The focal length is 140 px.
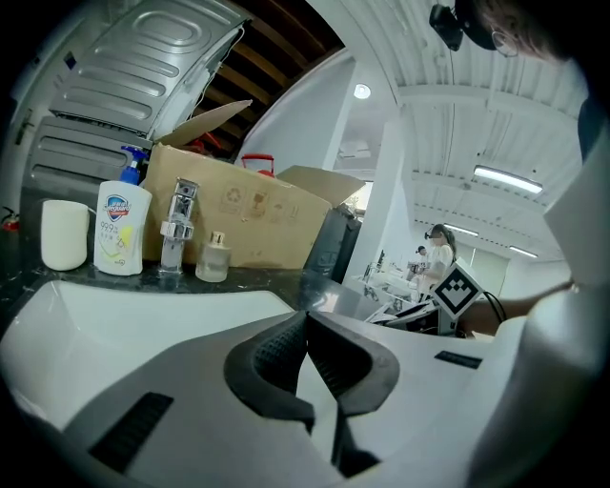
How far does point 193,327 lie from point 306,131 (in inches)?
53.19

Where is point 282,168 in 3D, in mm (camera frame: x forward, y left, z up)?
(1116, 189, 629)

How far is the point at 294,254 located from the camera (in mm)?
529

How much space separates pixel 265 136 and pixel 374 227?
167.2 centimetres

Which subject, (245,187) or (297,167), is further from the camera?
(297,167)

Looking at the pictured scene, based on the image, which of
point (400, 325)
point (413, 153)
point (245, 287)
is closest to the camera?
point (400, 325)

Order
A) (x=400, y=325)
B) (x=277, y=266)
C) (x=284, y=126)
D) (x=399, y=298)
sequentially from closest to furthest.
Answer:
(x=400, y=325), (x=277, y=266), (x=399, y=298), (x=284, y=126)

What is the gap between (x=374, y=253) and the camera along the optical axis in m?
1.401

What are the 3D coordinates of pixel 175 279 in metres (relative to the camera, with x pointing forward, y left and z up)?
(0.218, 0.249, -0.070)

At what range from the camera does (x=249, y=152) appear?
1.744 meters

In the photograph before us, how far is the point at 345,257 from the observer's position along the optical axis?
1.697 meters

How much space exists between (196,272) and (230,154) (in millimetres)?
2247

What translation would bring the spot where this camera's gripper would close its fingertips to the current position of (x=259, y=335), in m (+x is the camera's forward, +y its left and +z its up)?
(-0.037, 0.034, 0.001)

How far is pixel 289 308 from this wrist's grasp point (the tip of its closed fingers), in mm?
188

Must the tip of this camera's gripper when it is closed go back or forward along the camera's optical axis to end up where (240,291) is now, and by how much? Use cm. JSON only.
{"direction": "forward", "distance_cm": 17.0}

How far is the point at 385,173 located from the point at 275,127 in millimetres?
1361

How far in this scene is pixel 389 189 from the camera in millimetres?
1369

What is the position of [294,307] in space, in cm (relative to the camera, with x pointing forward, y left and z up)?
(28.5, 2.3, -13.4)

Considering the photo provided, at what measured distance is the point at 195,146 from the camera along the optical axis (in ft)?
1.537

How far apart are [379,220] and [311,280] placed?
124.9 cm

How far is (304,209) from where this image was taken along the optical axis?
0.463m

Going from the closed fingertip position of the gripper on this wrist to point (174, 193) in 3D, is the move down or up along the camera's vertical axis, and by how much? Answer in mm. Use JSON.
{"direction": "up", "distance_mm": 142}

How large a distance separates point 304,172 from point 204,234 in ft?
2.404

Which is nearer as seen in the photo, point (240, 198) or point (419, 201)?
point (240, 198)

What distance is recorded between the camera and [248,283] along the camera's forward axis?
0.324 metres

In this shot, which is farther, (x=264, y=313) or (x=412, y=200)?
(x=412, y=200)

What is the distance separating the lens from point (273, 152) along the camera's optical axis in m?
1.281
